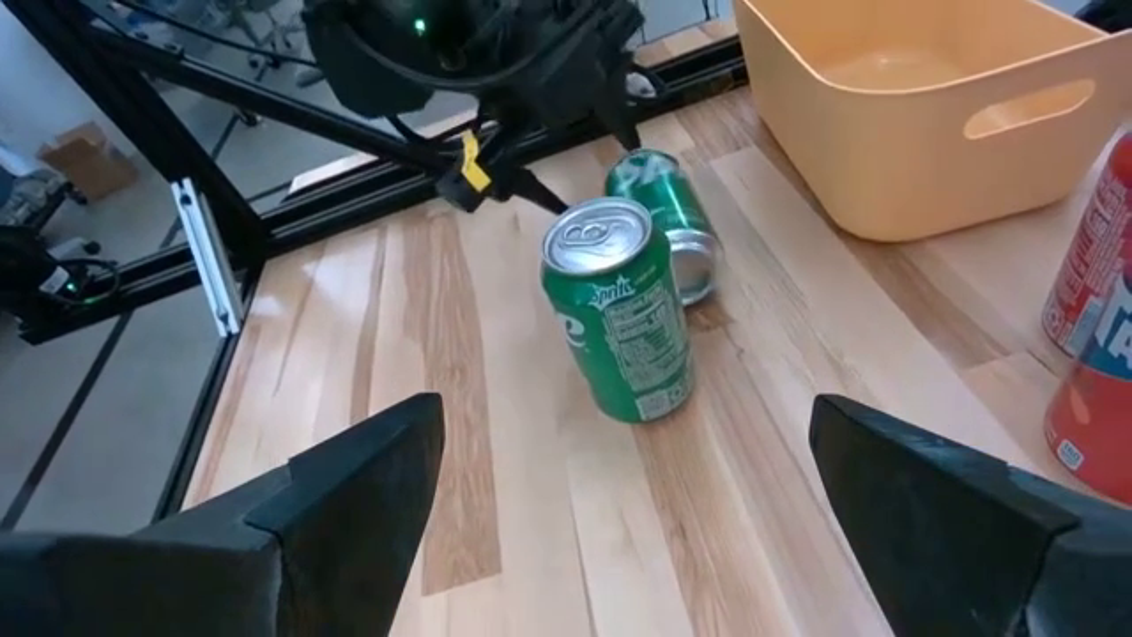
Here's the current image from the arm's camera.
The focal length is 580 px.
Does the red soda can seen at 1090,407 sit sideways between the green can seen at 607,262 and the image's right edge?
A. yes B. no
A.
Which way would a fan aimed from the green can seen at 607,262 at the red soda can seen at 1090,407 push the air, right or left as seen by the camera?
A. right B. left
A.
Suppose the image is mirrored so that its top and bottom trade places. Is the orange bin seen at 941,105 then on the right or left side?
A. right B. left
A.
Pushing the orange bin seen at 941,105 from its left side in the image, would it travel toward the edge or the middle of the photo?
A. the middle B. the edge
B.
